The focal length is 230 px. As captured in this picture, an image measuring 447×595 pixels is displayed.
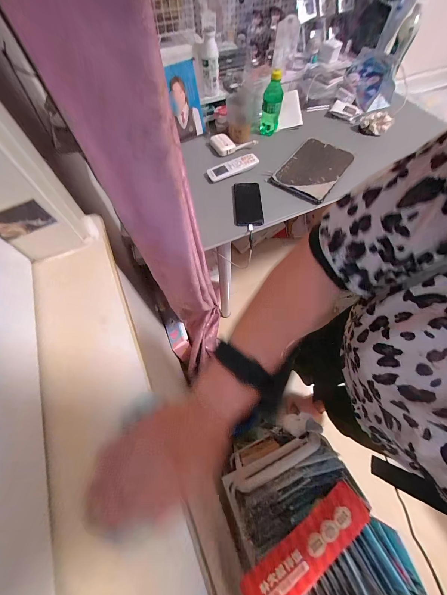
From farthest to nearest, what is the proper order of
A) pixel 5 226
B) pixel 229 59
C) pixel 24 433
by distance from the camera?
pixel 229 59 > pixel 5 226 > pixel 24 433

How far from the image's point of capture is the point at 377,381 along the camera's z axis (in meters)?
0.212

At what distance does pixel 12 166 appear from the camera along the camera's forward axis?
254mm

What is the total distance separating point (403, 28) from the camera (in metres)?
0.779

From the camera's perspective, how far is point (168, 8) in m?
0.606

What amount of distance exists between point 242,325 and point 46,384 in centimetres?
26.7

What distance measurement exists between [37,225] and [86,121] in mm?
153

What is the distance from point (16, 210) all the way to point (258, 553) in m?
0.624

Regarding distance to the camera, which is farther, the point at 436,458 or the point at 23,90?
the point at 23,90

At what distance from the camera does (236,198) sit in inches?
25.10

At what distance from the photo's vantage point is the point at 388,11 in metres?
0.775

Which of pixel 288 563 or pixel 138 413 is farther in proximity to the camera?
pixel 288 563

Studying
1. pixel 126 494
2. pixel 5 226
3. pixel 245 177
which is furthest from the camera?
pixel 245 177

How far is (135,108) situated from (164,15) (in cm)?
63.9

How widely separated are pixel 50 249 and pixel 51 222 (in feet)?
0.180

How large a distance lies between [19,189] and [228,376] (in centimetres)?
33.4

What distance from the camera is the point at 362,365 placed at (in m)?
0.228

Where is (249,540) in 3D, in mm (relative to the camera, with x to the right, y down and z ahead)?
(42, 402, 373)

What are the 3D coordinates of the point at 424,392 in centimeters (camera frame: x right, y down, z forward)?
(16.1, 7.6, 18.1)

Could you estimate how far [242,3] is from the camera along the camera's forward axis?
712 mm

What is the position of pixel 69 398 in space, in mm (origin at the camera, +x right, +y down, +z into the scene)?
(-198, 130, 291)

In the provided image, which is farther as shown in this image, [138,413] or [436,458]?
[138,413]

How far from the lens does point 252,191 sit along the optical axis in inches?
25.41
